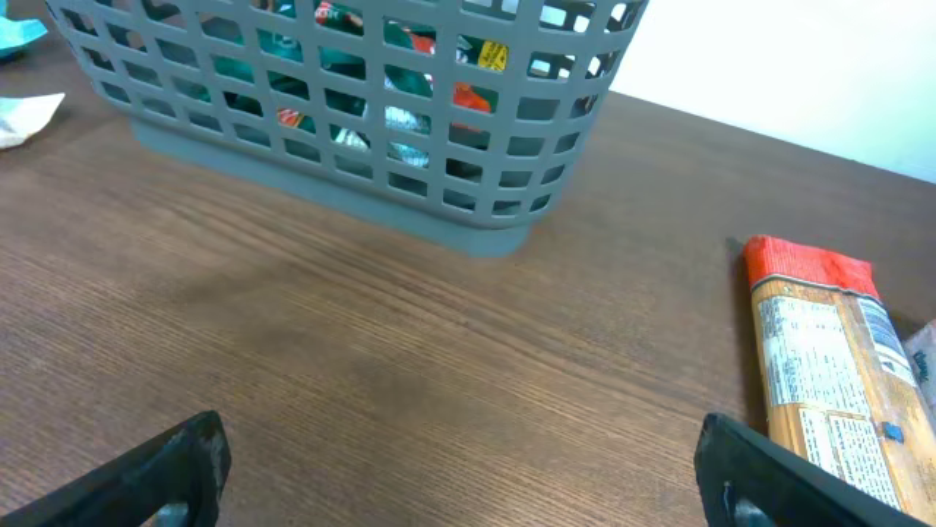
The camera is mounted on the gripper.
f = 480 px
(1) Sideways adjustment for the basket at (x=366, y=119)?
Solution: About 5.7 cm to the left, I think.
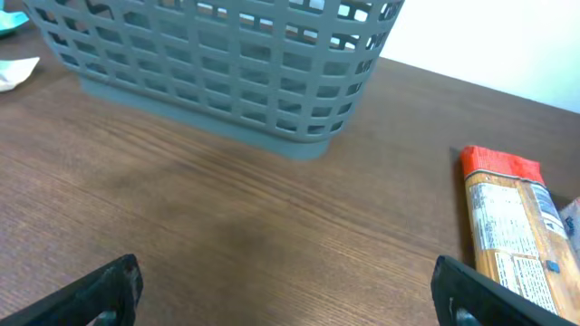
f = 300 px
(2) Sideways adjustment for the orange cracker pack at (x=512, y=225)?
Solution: About 20.5 cm to the right, I think.
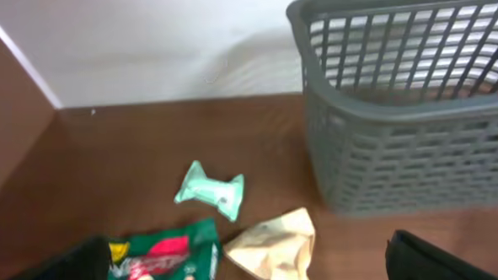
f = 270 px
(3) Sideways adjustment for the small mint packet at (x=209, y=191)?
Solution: About 8.3 cm to the left, I think.
